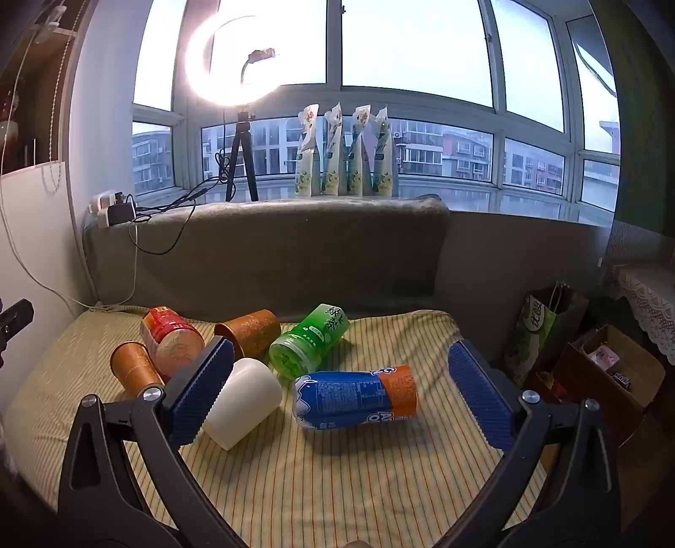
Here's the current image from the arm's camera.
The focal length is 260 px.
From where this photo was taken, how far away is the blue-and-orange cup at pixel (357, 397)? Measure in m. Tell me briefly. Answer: That's 0.221 meters.
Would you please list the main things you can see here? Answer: There are several cylindrical containers on a striped cloth, a lit ring light on a tripod, four upright pouches on a ledge, windows, and a cardboard box with a bag beside it.
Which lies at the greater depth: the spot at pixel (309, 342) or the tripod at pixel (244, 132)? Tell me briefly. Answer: I think the tripod.
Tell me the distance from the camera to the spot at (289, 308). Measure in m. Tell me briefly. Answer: It's 0.472 meters away.
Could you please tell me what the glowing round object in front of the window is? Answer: A ring light
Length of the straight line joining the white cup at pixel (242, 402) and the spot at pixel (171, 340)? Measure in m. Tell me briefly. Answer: approx 0.132 meters
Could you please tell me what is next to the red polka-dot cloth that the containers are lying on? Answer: The cloth is actually pale yellow with stripes, not red with polka dots.
